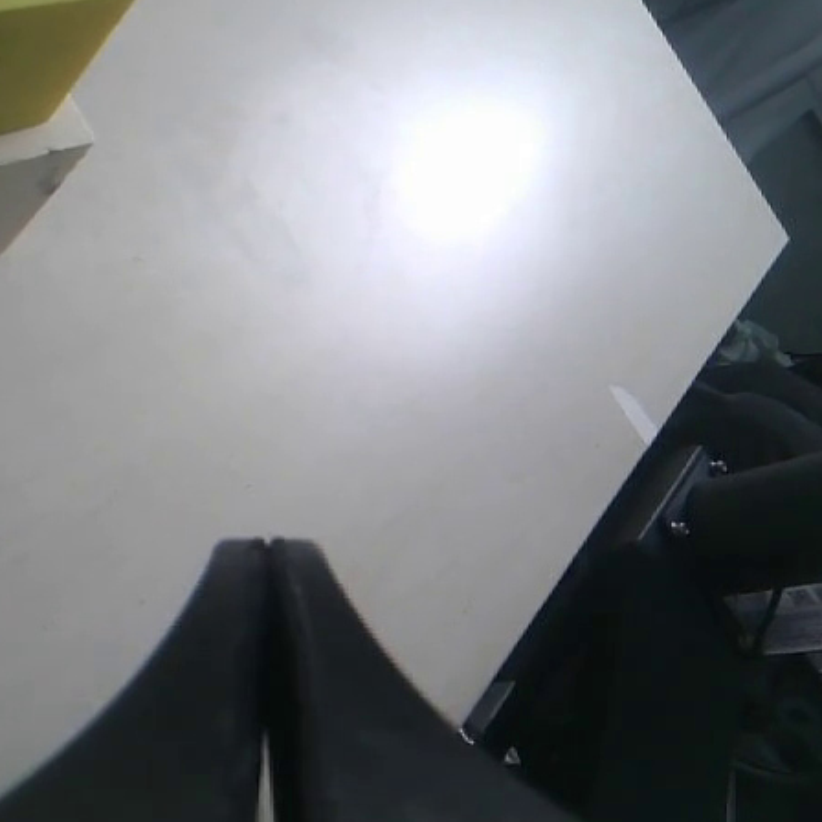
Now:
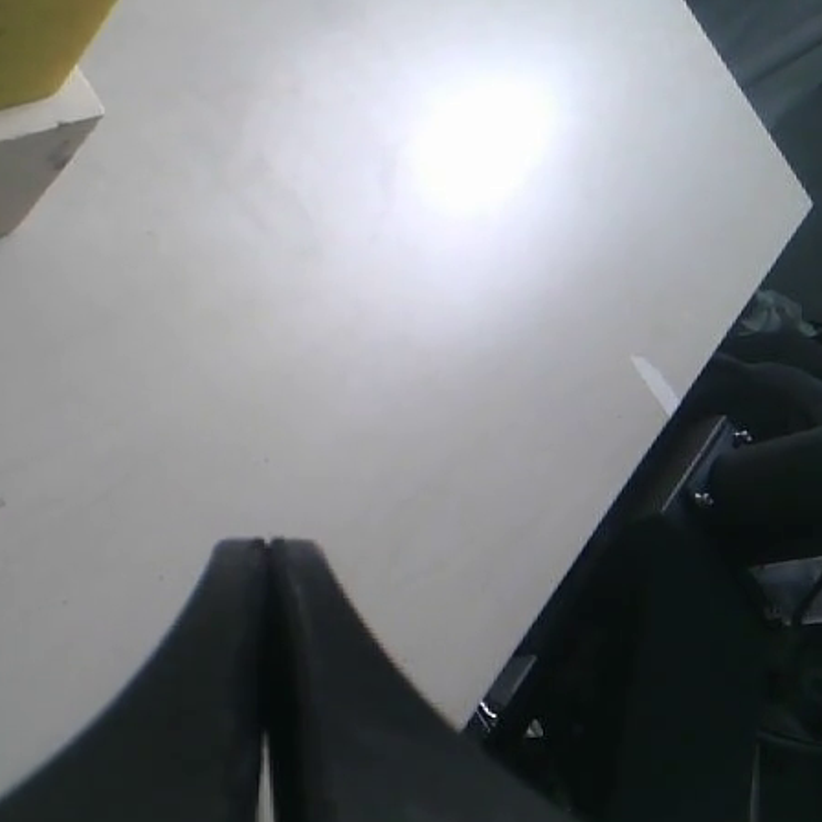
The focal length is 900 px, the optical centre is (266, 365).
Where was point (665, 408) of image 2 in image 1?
[643, 437]
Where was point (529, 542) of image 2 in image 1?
[509, 569]
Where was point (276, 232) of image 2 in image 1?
[262, 257]
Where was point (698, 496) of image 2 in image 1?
[674, 525]
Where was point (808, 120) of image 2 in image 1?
[785, 153]
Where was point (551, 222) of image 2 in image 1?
[533, 252]
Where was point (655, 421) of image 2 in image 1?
[634, 450]
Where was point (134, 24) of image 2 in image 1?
[126, 51]
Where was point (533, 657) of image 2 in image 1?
[511, 683]
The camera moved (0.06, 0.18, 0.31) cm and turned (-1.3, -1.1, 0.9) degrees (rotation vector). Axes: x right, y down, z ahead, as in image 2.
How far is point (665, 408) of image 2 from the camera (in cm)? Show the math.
In image 1: (643, 437)
Lens distortion: small
With the camera's turn undone = (643, 437) rotated by (1.3, 1.1, -0.9) degrees = (664, 411)
Shift in y = 411 - 408 = 3 px, too small to triangulate
Estimated depth: about 55.1 cm
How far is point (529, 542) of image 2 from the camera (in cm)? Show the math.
In image 1: (509, 569)
Lens distortion: small
With the camera's turn undone = (509, 569) rotated by (1.3, 1.1, -0.9) degrees = (529, 545)
Shift in y = 545 - 542 = 3 px, too small to triangulate
Estimated depth: about 44.0 cm
